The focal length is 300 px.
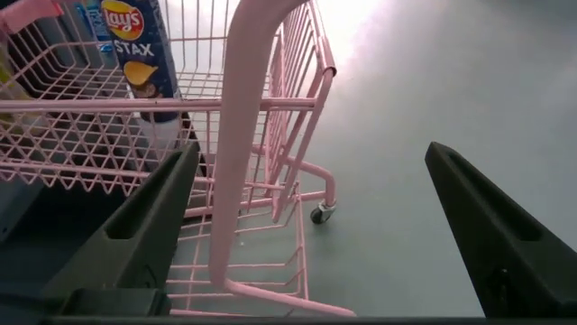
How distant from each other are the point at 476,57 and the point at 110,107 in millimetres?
2018

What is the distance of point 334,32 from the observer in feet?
6.45

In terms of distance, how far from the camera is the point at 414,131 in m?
1.28

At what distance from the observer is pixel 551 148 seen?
1223 mm

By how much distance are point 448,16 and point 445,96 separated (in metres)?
1.03

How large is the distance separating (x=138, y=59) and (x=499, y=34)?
7.578ft

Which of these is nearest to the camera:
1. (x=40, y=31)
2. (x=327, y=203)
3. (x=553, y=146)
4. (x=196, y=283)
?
(x=40, y=31)

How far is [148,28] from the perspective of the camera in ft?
1.16

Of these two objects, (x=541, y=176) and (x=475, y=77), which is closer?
(x=541, y=176)

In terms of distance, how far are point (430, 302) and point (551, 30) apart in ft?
7.09

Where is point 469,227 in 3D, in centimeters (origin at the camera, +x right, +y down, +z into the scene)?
(5.7, 2.1, 9.2)

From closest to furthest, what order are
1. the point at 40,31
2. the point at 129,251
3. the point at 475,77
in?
the point at 129,251
the point at 40,31
the point at 475,77

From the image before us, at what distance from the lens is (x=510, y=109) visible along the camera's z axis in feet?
4.59

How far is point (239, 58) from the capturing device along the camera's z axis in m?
0.18

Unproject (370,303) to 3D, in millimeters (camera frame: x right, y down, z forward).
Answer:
(229, 393, 809)

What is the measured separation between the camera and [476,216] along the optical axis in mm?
88

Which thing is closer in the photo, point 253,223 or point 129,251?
point 129,251

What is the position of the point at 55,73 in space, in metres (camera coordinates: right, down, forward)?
(-0.411, -0.154, 0.520)

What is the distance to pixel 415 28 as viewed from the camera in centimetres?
199.9

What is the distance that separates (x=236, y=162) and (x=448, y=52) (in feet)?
6.32

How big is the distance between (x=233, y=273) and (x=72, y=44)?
63.6 centimetres

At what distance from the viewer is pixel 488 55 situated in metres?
1.74

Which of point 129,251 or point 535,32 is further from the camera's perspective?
point 535,32
